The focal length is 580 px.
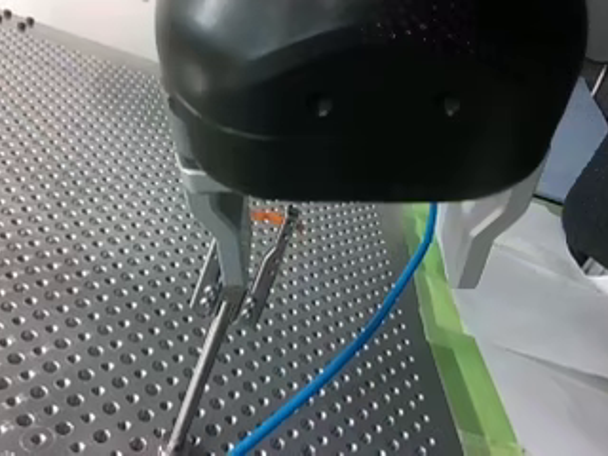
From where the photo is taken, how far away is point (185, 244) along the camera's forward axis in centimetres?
49.0

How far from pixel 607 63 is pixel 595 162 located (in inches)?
21.51

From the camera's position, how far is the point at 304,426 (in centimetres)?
37.3

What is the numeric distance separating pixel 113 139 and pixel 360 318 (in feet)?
1.045

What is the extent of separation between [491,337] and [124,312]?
332 mm

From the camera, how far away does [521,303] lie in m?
0.633

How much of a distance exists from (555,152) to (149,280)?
0.874m

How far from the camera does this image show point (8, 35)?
0.739 meters

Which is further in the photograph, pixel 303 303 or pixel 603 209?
pixel 603 209

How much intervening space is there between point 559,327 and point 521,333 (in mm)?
77

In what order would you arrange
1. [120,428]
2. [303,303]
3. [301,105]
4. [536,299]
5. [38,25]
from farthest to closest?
[38,25] > [536,299] > [303,303] > [120,428] > [301,105]

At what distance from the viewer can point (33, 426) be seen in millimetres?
304

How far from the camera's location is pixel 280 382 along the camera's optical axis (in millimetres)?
391

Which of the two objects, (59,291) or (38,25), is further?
(38,25)

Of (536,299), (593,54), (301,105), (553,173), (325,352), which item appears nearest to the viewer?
(301,105)

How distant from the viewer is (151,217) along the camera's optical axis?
0.506m

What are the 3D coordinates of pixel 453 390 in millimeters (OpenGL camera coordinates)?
(117, -128, -449)

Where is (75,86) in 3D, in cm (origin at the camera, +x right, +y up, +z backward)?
(-26.6, 16.4, -68.0)

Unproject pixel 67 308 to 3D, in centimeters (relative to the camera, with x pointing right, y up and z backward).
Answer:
(-15.7, -5.4, -38.4)

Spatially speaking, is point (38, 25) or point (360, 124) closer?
point (360, 124)

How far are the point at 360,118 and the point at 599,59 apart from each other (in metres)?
1.377

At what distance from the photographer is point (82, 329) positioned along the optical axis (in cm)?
37.1

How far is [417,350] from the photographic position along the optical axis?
476mm
